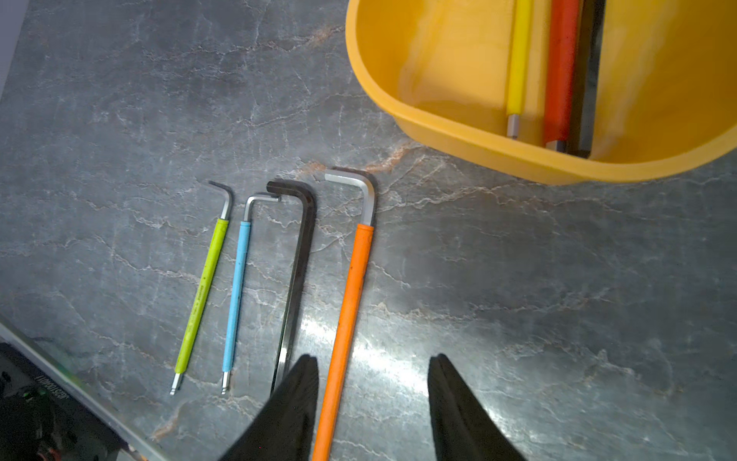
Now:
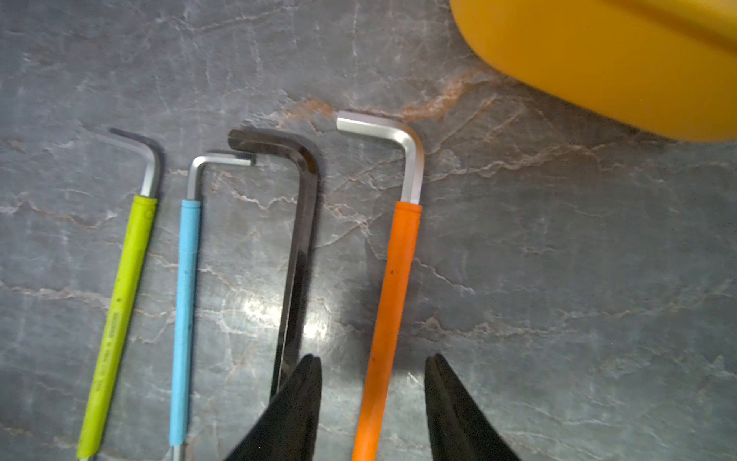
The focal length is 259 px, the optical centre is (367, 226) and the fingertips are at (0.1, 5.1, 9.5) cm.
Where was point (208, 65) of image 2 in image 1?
[260, 145]
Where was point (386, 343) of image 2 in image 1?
[347, 315]
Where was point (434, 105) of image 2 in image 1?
[385, 163]
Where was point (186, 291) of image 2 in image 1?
[238, 276]
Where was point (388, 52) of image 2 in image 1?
[358, 132]
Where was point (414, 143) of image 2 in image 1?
[367, 188]
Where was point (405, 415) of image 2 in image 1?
[362, 370]
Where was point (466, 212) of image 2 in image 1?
[405, 231]
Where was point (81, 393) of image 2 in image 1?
[180, 335]
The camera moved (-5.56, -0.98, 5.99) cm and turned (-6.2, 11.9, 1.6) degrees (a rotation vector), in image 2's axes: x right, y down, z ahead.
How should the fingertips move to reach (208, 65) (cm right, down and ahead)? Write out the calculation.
In image 1: (260, 145)
Lens distortion: small
With the camera's turn undone = (260, 145) rotated by (6.2, -11.9, -1.6) degrees = (180, 105)
Parallax in y = 105 - 65 = 40 px
Pixels from centre = 105 - 226 = -121 px
Depth = (focal length * move down - pixels from centre * move ahead) / parallax = (259 * (-0.98) - (-121) * 5.99) / 40 = (-253.82 - (-724.79)) / 40 = 470.97 / 40 = 11.8 cm
Right of the camera ~ -7.3 cm
Down from the camera ~ -6.8 cm
Offset = (right, down, depth) - fingertips = (-7.3, -6.8, 11.8) - (0.1, 5.1, 9.5) = (-7.4, -11.9, 2.3) cm
Between the fingers? no
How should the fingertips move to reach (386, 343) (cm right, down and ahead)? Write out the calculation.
In image 1: (347, 315)
Lens distortion: small
With the camera's turn undone = (347, 315) rotated by (6.2, -11.9, -1.6) degrees = (295, 289)
Parallax in x = 295 - 386 = -91 px
Pixels from centre = 295 - 367 = -72 px
Depth = (focal length * move right - pixels from centre * move ahead) / parallax = (259 * (-5.56) - (-72) * 5.99) / (-91) = (-1440.04 - (-431.28)) / (-91) = -1008.76 / (-91) = 11.1 cm
Right of the camera ~ 0.8 cm
Down from the camera ~ 4.7 cm
Offset = (right, down, depth) - fingertips = (0.8, 4.7, 11.1) - (0.1, 5.1, 9.5) = (0.7, -0.4, 1.6) cm
Between the fingers? no
